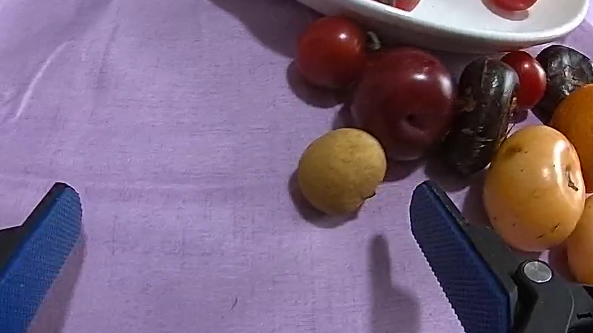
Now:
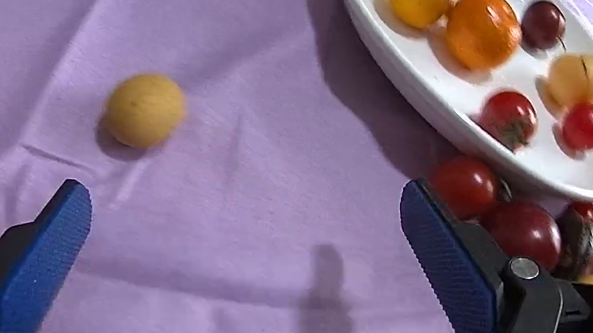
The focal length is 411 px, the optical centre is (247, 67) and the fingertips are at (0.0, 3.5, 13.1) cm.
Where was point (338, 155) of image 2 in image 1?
[208, 46]
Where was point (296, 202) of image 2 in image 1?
[163, 90]
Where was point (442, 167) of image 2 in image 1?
[304, 34]
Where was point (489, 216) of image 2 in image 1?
[359, 69]
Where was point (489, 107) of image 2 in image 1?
out of view
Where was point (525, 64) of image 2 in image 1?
out of view
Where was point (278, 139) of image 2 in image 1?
[149, 41]
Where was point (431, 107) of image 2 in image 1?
out of view
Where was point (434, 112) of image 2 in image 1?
out of view
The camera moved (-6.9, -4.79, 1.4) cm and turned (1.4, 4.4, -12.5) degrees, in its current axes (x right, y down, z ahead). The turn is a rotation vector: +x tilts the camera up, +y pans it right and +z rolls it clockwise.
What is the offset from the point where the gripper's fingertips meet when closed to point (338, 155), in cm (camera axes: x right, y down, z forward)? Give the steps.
Same point in image 1: (208, 46)
Lens distortion: small
Corrected for the turn = (208, 46) rotated by (-1.4, -4.4, 12.5) degrees = (181, 44)
Shift in x = 181 - 338 = -157 px
Pixels from centre = 181 - 247 = -66 px
Depth = (focal length * move right - pixels from centre * move ahead) / shift = (411 * (-6.9) - (-66) * 1.4) / (-157) = (-2835.9 - (-92.4)) / (-157) = -2743.5 / (-157) = 17.5 cm
Right of the camera = (x - centre x) * depth / focal length = (338 - 247) * 17.5 / 411 = 3.9 cm
Down from the camera = (y - centre y) * depth / focal length = (155 - 67) * 17.5 / 411 = 3.7 cm
Offset = (right, down, depth) - fingertips = (3.9, 3.7, 17.5) - (0.0, 3.5, 13.1) = (3.9, 0.2, 4.4) cm
Between the fingers? no
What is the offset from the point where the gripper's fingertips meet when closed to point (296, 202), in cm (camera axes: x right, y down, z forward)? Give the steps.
Same point in image 1: (163, 90)
Lens distortion: small
Corrected for the turn = (163, 90) rotated by (-1.4, -4.4, 12.5) degrees = (125, 78)
Shift in x = 125 - 296 = -171 px
Pixels from centre = 125 - 247 = -122 px
Depth = (focal length * move right - pixels from centre * move ahead) / shift = (411 * (-6.9) - (-122) * 1.4) / (-171) = (-2835.9 - (-170.8)) / (-171) = -2665.1 / (-171) = 15.6 cm
Right of the camera: about 2.0 cm
Down from the camera: about 5.3 cm
Offset = (right, down, depth) - fingertips = (2.0, 5.3, 15.6) - (0.0, 3.5, 13.1) = (2.0, 1.8, 2.5) cm
Between the fingers? no
